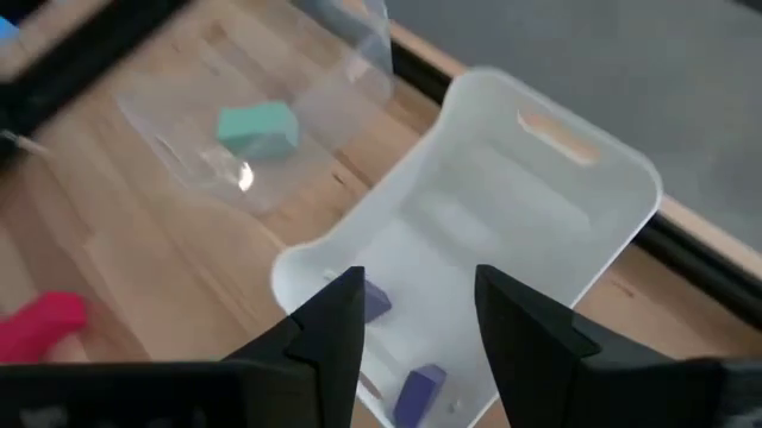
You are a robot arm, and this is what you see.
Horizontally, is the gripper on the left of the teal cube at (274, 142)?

nope

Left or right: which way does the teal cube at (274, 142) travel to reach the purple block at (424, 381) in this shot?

right

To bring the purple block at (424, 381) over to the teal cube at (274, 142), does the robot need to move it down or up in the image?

up

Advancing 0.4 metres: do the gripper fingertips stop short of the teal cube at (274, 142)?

nope

